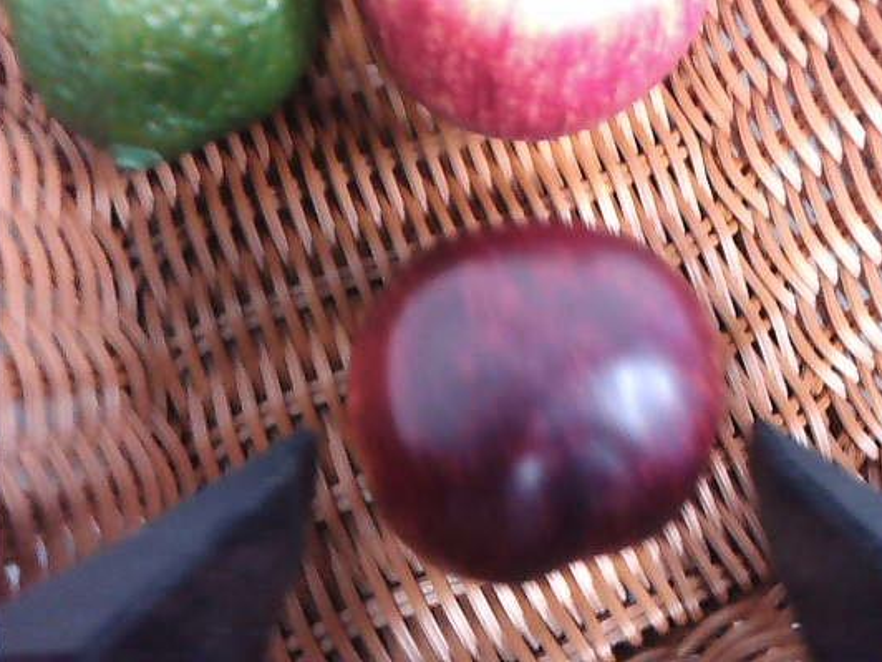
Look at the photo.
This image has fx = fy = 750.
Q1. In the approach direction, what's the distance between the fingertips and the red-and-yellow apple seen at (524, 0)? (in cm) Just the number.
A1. 2.1

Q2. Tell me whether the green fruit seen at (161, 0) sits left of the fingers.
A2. yes

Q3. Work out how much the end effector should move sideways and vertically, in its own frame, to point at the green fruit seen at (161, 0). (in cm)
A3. left 6.4, up 6.8

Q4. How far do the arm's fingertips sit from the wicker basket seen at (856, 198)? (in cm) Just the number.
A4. 8.5

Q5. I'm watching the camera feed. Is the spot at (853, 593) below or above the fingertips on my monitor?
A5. below

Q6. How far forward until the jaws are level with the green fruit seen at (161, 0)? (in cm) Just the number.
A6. 2.9

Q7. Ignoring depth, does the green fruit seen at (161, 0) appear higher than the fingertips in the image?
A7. yes

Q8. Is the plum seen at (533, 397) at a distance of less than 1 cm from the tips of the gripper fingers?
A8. no

